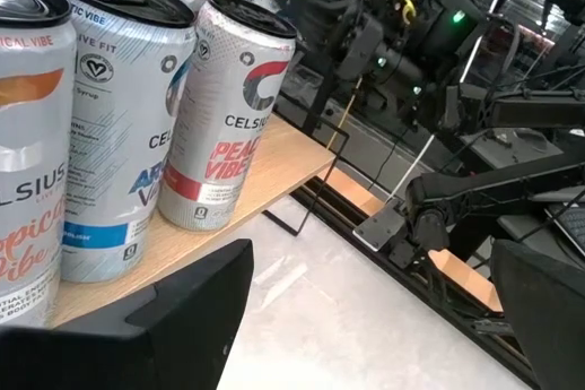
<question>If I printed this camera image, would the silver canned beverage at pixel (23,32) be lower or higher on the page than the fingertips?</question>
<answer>Higher.</answer>
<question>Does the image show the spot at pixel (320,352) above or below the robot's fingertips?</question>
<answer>Below.</answer>
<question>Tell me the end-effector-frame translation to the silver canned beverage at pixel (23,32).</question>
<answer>0.095m to the left, 0.062m up, 0.010m forward.</answer>
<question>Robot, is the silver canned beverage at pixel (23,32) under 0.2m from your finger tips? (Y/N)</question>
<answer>Y.</answer>
